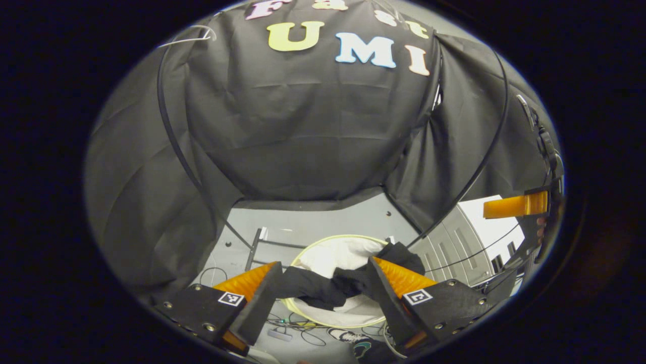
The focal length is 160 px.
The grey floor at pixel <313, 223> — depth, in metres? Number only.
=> 1.172
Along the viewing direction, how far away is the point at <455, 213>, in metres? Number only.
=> 0.529
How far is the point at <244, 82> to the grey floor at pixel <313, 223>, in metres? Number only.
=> 1.140
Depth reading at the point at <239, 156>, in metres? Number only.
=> 0.916
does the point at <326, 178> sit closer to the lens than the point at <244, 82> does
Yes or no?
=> no
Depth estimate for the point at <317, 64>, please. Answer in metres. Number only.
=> 0.609
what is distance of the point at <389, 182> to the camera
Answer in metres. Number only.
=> 1.403
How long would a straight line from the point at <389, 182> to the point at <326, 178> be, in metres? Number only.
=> 0.641
